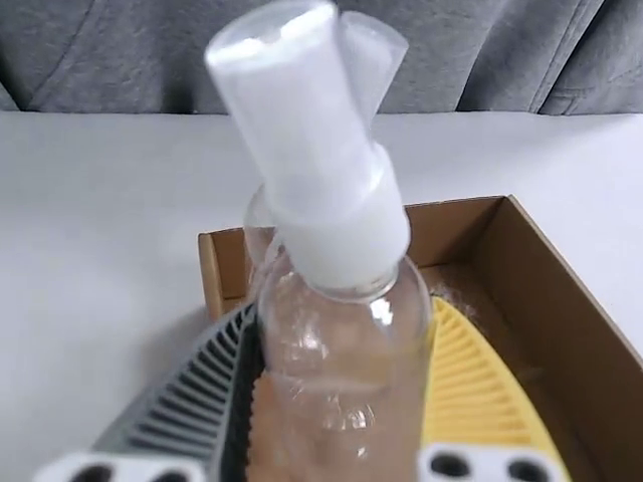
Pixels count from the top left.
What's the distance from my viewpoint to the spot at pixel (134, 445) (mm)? 80 mm
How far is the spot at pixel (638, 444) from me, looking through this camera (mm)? 208 mm
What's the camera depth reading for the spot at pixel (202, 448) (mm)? 82 mm
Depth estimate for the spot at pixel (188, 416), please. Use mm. 87 mm
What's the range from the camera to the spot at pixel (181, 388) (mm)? 93 mm
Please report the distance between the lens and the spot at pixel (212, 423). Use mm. 87 mm
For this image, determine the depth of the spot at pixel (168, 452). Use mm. 80 mm
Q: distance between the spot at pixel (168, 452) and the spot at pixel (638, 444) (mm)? 225 mm
